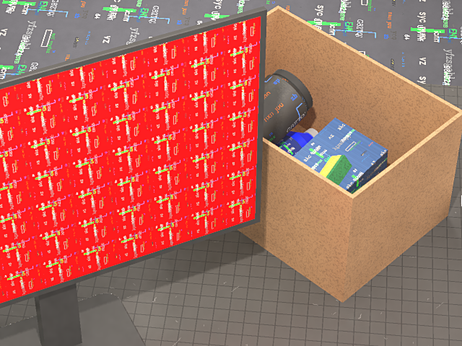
[request] What's the range from the camera to the point at (326, 99) (m)?
[reply] The point at (326, 99) sits about 2.26 m away.
[request] How far does the camera sit from the point at (238, 341) (m)?
[reply] Looks like 2.00 m.
[request] Checking: how far is the point at (5, 140) from my camera right now (m)?
[reply] It's about 1.66 m away.
[request] Say the depth of the point at (373, 161). Report lengths in m.
[reply] About 2.10 m from the camera.
